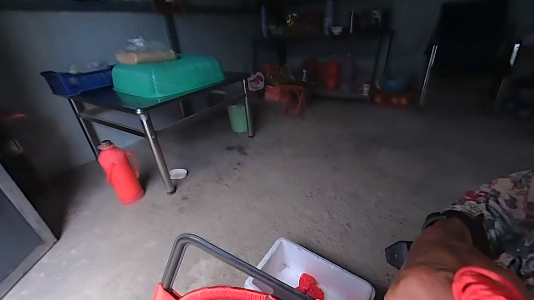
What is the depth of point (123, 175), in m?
1.220
